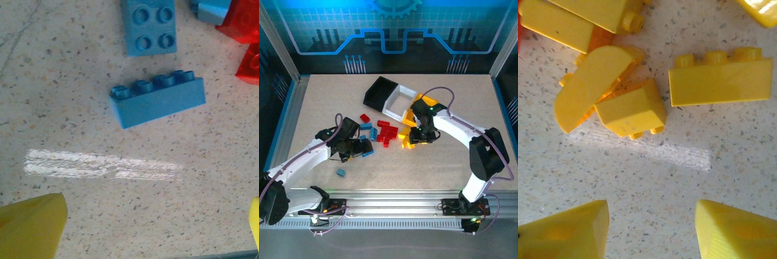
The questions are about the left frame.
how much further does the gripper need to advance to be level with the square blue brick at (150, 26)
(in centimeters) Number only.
8.3
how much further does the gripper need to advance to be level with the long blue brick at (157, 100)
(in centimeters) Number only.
6.5
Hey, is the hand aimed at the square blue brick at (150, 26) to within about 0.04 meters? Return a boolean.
False
